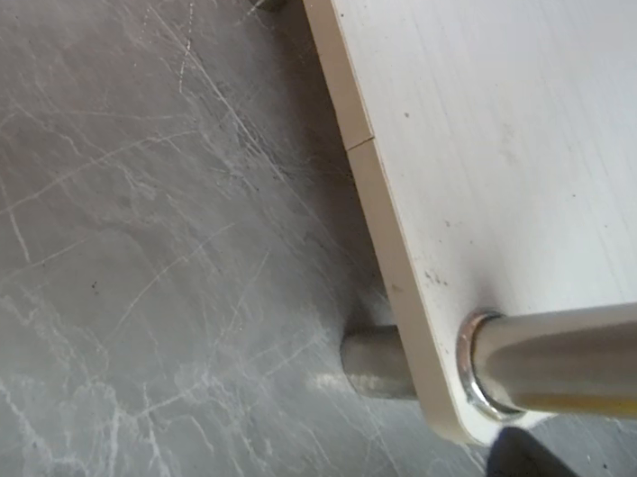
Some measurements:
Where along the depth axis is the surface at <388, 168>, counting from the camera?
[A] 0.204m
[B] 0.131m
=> [A] 0.204m
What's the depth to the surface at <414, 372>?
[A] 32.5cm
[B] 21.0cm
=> [B] 21.0cm
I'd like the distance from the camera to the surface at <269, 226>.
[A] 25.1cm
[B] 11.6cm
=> [A] 25.1cm
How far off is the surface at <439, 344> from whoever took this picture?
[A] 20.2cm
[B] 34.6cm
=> [A] 20.2cm
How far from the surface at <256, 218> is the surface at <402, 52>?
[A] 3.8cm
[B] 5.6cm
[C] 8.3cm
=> [C] 8.3cm
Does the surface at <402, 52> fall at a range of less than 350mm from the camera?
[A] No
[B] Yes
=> [B] Yes
